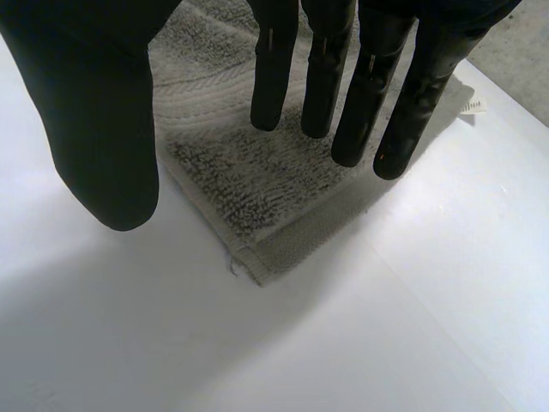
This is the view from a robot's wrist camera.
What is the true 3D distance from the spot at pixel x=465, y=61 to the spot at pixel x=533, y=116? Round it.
about 14 centimeters
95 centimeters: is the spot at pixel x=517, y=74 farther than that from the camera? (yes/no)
no
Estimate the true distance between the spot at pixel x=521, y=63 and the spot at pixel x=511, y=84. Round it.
about 3 centimeters
